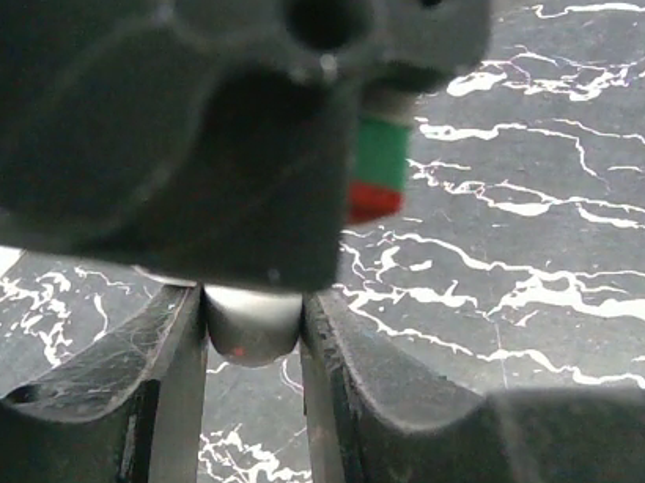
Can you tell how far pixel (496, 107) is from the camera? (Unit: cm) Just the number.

41.2

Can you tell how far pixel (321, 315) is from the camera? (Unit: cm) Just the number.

11.3

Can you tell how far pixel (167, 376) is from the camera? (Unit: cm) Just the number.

8.5

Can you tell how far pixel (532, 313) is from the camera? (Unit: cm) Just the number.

30.3

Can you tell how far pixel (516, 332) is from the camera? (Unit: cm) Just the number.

29.9

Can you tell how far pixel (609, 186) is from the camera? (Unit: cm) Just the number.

33.9

